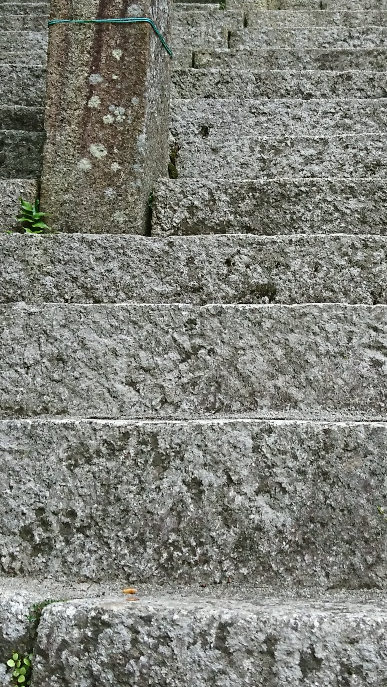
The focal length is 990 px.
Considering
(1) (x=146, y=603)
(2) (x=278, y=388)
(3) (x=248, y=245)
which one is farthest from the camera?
(3) (x=248, y=245)

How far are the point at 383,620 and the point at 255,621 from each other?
188 millimetres

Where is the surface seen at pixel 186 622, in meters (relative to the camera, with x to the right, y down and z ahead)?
(-0.01, 0.41, 1.51)

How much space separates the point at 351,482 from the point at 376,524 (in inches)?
3.3

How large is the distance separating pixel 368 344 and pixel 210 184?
90 cm

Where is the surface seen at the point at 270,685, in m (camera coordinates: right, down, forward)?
(0.11, 0.49, 1.47)

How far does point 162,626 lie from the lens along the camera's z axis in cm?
152

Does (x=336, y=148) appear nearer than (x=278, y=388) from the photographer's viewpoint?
No

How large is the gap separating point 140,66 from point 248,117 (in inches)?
32.7

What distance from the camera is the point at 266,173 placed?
3.05m

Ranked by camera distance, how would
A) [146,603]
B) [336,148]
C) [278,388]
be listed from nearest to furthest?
1. [146,603]
2. [278,388]
3. [336,148]

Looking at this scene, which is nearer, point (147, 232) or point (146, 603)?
point (146, 603)

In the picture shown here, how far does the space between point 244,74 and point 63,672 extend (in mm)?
2732

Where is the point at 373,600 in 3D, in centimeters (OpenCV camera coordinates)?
(30, 42, 164)

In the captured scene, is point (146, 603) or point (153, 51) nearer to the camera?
point (146, 603)

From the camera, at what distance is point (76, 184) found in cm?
265

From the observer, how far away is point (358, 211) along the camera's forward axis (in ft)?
8.95

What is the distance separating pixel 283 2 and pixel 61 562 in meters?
4.17

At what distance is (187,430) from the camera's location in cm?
181

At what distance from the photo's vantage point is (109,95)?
8.61 ft

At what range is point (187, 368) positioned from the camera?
2.08m

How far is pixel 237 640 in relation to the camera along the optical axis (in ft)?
4.90

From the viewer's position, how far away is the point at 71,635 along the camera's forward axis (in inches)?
60.6
